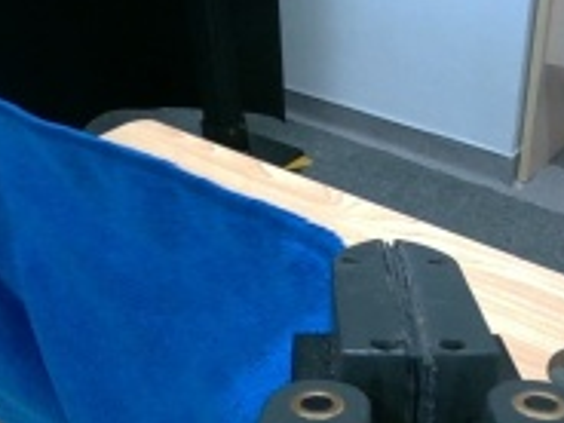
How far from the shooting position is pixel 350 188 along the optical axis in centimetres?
172.0

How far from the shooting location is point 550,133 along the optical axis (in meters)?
1.678

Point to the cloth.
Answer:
[35, 301]

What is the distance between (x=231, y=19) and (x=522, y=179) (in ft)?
2.754

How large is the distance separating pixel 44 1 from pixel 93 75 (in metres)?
0.206

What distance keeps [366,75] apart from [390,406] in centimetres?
184.4

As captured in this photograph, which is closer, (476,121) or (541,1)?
(541,1)

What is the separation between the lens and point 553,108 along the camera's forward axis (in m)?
1.643

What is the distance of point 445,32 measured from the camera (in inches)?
63.93

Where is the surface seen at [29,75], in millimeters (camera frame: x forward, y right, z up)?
(1539, -556, 300)

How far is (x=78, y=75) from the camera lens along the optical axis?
64.37 inches

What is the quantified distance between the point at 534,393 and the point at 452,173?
1.728 m

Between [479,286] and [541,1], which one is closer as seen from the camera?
[479,286]

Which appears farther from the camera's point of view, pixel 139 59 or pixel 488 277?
pixel 139 59

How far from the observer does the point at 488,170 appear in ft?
5.591

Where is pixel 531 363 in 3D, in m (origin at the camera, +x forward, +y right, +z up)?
(0.408, 0.159, -0.097)

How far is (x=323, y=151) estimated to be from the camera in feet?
6.254

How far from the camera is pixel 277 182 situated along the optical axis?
62.7 cm
